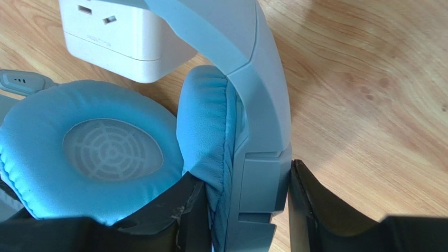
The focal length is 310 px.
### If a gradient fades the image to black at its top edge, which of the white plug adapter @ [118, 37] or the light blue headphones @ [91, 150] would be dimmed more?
the white plug adapter

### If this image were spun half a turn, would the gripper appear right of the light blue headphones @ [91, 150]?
no

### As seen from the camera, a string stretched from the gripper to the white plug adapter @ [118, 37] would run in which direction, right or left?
left

